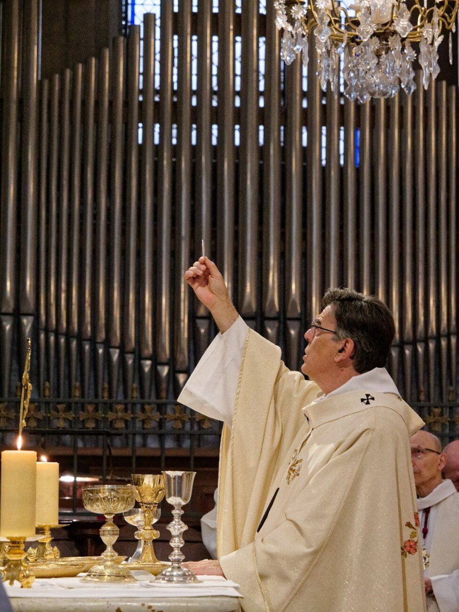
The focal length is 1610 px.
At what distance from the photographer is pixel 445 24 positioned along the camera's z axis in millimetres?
7237

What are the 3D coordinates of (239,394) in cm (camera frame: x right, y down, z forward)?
(3, 28, 515)

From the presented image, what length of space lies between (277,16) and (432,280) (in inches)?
153

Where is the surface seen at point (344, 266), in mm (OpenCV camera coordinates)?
(758, -257, 10606)

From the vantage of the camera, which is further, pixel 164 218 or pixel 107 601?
pixel 164 218

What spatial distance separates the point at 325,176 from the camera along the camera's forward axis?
10862 mm

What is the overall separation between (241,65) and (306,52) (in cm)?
382

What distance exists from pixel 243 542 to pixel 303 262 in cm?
599

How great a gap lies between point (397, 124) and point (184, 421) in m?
2.54

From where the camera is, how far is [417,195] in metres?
10.9

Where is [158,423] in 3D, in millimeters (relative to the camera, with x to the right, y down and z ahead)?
(-459, 760, 10456)

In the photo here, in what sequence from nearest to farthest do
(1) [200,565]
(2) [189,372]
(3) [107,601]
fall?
(3) [107,601] → (1) [200,565] → (2) [189,372]

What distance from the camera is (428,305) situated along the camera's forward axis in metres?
10.6

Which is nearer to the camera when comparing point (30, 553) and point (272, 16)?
point (30, 553)

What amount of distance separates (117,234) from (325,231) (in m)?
1.40

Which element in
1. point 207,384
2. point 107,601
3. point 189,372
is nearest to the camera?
point 107,601

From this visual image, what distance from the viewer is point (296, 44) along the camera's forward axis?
7.01 metres

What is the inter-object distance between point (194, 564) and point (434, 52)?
11.9 feet

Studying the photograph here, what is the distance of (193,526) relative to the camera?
9.77 metres

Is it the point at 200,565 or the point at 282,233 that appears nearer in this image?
the point at 200,565

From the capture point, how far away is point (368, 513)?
4156 mm

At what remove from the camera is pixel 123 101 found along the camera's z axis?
10837mm

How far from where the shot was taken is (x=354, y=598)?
4091 mm
